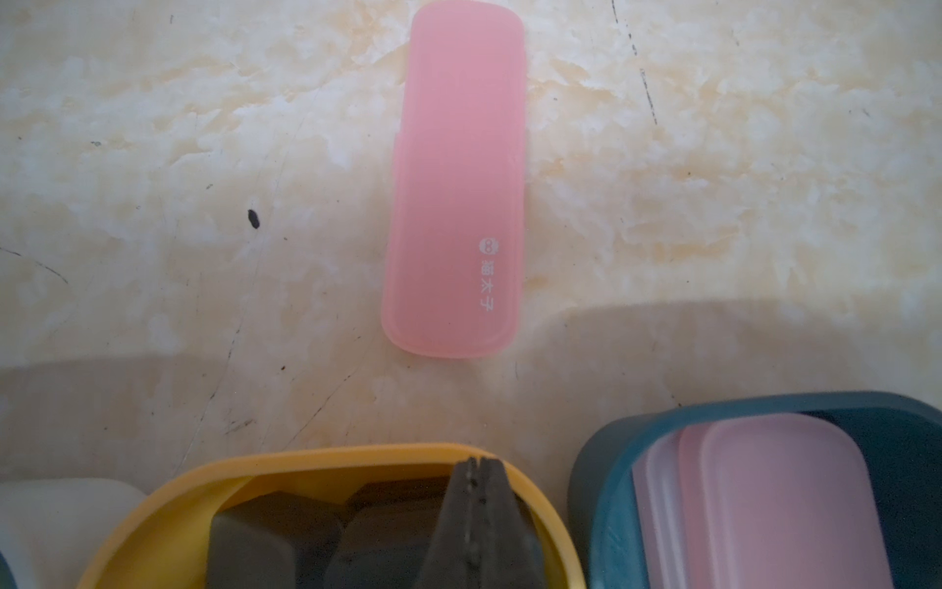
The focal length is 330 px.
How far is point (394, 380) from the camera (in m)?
0.182
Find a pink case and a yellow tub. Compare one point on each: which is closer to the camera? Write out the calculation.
Pink case: at (456, 231), depth: about 18.5 cm
Yellow tub: at (162, 555), depth: about 11.9 cm
Comparison: 11.9 < 18.5
Closer: yellow tub
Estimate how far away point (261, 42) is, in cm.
22.3
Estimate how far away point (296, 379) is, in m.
0.180
